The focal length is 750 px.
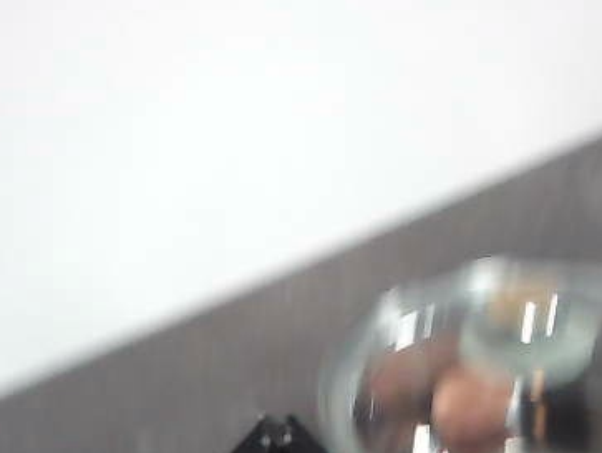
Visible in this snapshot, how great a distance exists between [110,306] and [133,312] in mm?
28

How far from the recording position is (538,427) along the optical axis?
0.530 meters

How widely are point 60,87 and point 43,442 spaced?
330mm

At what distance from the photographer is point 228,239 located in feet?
2.797

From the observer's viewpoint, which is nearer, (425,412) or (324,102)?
(425,412)

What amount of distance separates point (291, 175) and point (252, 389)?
0.908 ft

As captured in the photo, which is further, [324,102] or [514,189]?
[514,189]

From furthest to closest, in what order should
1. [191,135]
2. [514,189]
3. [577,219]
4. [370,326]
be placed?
1. [514,189]
2. [577,219]
3. [191,135]
4. [370,326]

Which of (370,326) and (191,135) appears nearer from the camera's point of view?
(370,326)

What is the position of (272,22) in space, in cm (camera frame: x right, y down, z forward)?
(-2.9, -20.7, 78.8)

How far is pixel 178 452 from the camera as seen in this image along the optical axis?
63.4cm

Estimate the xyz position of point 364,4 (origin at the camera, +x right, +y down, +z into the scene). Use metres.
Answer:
(0.067, -0.238, 0.837)

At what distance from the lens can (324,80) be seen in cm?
84.8

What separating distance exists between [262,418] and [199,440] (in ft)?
0.191

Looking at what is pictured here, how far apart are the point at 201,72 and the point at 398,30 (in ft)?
0.800

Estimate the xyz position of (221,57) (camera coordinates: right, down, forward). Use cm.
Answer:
(-8.0, -16.9, 77.2)

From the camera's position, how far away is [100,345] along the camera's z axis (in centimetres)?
81.4

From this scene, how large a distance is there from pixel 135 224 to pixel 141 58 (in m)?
0.170

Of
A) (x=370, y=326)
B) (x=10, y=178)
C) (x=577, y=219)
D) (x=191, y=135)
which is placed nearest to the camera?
(x=370, y=326)

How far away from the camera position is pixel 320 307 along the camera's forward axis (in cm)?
78.9

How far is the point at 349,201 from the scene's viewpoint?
927 millimetres

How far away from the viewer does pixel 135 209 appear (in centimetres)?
78.5

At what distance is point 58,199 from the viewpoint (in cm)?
73.8
